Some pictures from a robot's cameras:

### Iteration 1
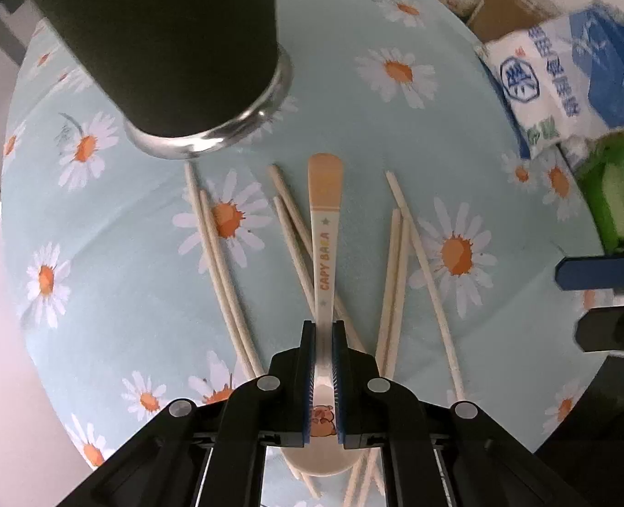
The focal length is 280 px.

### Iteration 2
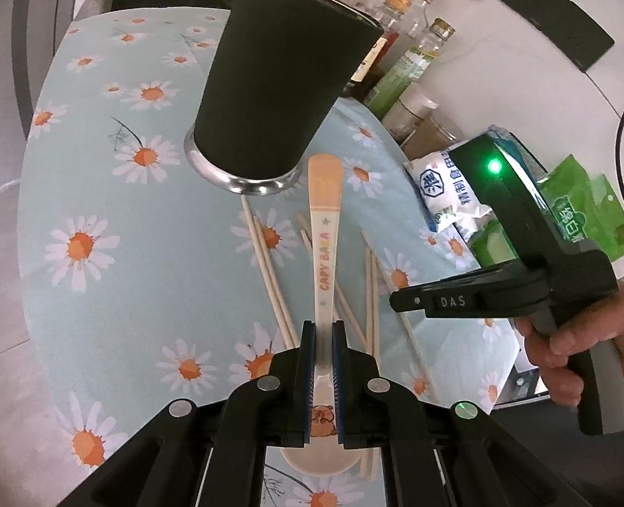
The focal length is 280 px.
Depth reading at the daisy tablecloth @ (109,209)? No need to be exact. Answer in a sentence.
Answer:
From the viewpoint of this photo, the daisy tablecloth @ (109,209) is 17 cm away.
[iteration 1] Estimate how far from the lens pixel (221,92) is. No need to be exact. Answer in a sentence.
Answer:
The range from the camera to pixel (221,92) is 12 cm.
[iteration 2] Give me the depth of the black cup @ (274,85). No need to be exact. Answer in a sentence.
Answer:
Looking through the camera, the black cup @ (274,85) is about 16 cm away.
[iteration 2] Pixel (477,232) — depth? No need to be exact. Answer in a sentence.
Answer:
From where the picture was taken, pixel (477,232) is about 35 cm away.
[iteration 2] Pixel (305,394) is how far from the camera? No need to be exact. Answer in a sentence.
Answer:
The z-distance from the camera to pixel (305,394) is 8 cm.
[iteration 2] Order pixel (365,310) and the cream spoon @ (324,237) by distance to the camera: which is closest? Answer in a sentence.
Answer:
Depth-wise, of pixel (365,310) and the cream spoon @ (324,237), the nearer is the cream spoon @ (324,237).
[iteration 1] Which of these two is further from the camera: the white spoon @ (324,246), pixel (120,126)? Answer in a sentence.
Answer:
Of the pair the white spoon @ (324,246) and pixel (120,126), the one farther out is pixel (120,126).
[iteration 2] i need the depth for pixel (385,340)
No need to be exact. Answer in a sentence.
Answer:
The distance between the lens and pixel (385,340) is 23 cm.
